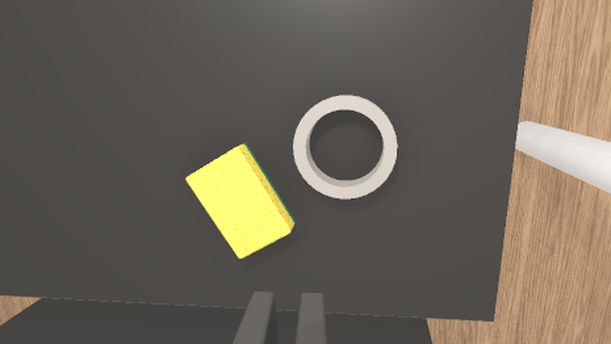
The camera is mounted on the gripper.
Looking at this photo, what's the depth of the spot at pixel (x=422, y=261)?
0.412 m.
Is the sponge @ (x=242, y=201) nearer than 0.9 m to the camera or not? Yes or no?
Yes.
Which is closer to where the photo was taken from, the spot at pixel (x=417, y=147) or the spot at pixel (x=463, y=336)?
The spot at pixel (x=417, y=147).
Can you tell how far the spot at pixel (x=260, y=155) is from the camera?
0.412 m.
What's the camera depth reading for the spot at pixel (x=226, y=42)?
0.391 m.
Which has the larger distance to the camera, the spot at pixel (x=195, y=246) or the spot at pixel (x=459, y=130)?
The spot at pixel (x=195, y=246).
